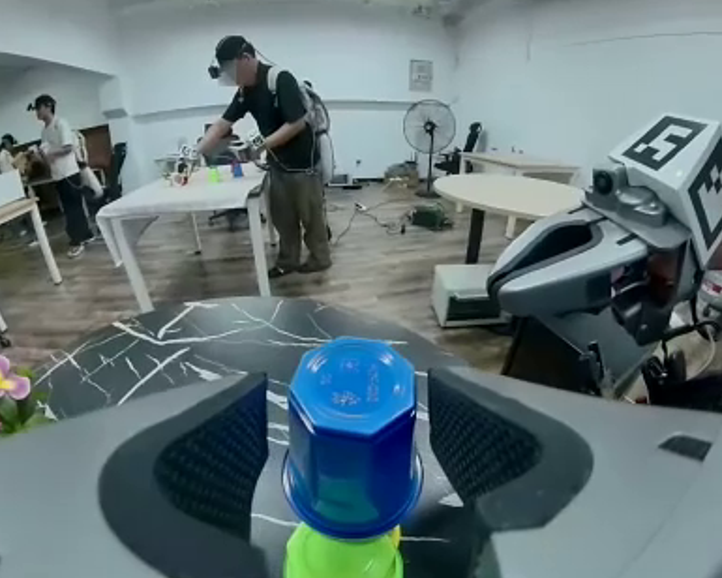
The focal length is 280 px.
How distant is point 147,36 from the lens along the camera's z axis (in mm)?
2373

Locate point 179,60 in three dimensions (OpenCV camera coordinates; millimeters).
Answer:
(-2577, -3093, 2726)

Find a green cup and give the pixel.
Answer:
[342, 577]

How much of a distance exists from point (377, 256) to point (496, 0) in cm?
407.1

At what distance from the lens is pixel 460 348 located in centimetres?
149.6

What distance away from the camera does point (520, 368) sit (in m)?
0.978

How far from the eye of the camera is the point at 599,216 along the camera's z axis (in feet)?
0.586

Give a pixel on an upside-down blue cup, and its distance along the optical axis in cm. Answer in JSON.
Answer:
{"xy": [351, 408], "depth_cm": 9.4}

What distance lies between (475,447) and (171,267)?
8.456 ft

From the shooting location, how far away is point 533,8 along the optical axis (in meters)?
2.123

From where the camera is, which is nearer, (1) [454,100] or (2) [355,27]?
(2) [355,27]

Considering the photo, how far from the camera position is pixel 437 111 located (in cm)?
355.2

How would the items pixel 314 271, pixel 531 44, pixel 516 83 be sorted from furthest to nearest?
1. pixel 516 83
2. pixel 531 44
3. pixel 314 271

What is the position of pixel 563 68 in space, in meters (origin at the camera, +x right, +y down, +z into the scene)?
(2.331, -2.342, 2.192)

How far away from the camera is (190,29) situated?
2.521 metres

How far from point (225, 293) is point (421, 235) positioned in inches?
73.61

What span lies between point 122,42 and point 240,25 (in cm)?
180.0

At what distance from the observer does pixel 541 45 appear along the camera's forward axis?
90.82 inches

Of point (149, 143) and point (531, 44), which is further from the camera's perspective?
point (149, 143)
